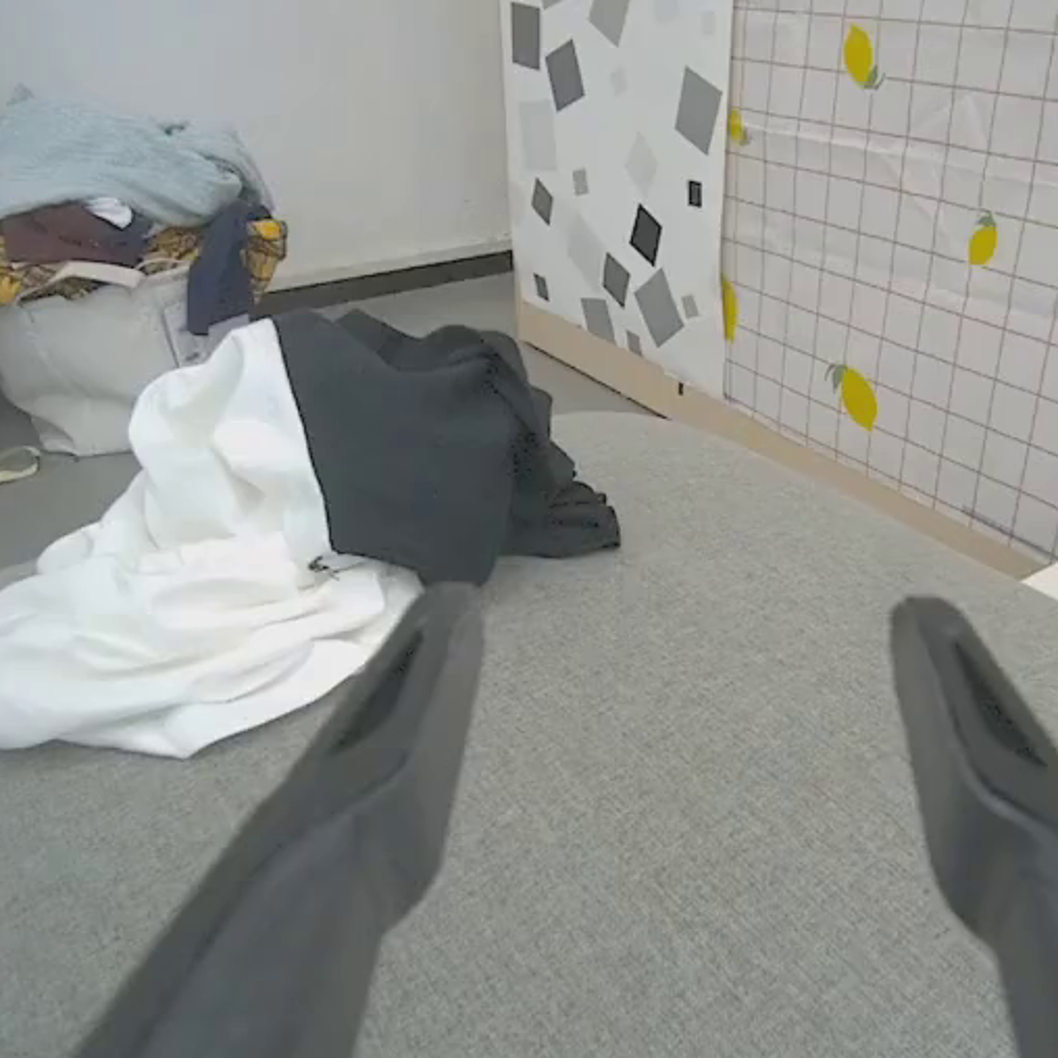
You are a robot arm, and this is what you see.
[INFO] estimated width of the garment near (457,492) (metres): 0.09
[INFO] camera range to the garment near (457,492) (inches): 16
